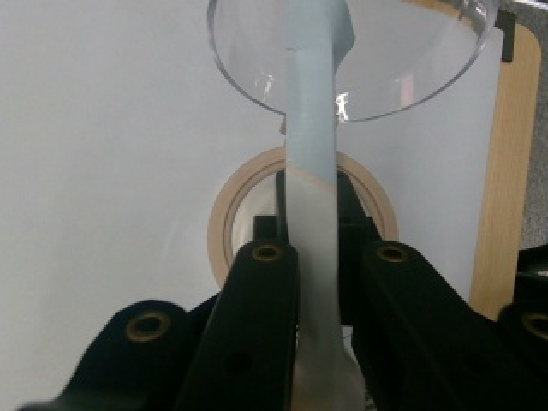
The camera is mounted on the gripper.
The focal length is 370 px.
- Find how much deeper pixel (362, 115) is than the pale blue flat strip at (310, 154) in this image. Answer in cm. Roughly is fine.
= 5
- Find how much deeper pixel (160, 101) is than pixel (425, 312) in this image. Answer in cm. Roughly is fine.
= 19
- Find how much deeper pixel (33, 201) is than pixel (274, 288) in this image. Answer in cm. Roughly is fine.
= 17
- How far back from the lens is pixel (83, 197)? Answer in cm. Roughly is fine.
= 24
- Estimate how far from the lens pixel (461, 216) is. Answer in cm. Roughly is fine.
= 26
- Measure pixel (160, 101) to the pale blue flat strip at (310, 154), straight line. Answer in cm. Roughly is fine.
= 19
- need distance pixel (83, 197) to pixel (33, 201)
Answer in cm. Roughly is fine.
= 3
- Please determine how far apart pixel (461, 216) and pixel (425, 312) are. Answer in cm. Roughly is fine.
= 23
